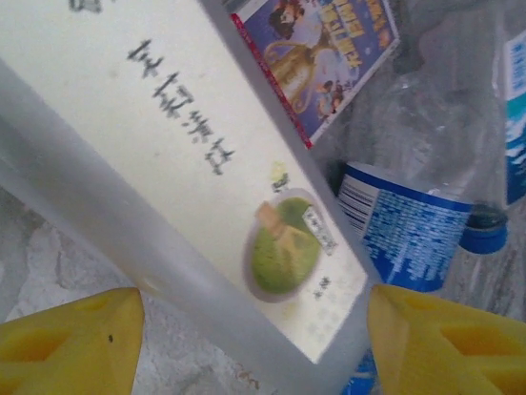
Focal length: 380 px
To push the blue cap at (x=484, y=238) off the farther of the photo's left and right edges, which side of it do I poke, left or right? right
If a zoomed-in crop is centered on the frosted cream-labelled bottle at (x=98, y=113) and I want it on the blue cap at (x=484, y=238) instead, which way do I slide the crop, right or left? right
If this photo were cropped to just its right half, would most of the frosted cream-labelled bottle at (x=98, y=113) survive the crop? no
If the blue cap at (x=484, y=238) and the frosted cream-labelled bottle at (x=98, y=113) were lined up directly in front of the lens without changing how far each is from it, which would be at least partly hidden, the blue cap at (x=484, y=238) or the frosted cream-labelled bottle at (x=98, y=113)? the blue cap
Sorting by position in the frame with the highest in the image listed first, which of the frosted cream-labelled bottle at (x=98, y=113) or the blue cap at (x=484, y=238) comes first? the frosted cream-labelled bottle
